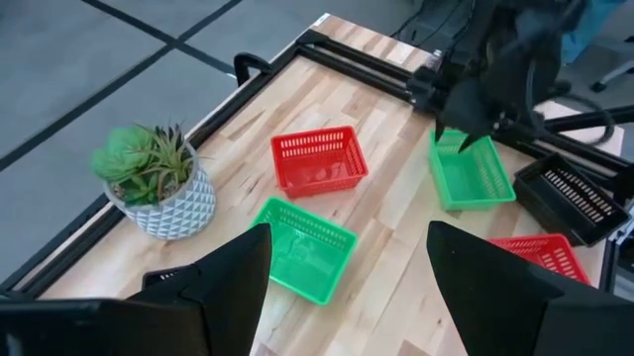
sideways and up-down gripper shift to the green basket located at (313, 243) (metres; positive means left and down):
(0.022, 0.223)
remaining fingertip advance to the green basket located at (313, 243) (metres):
0.368
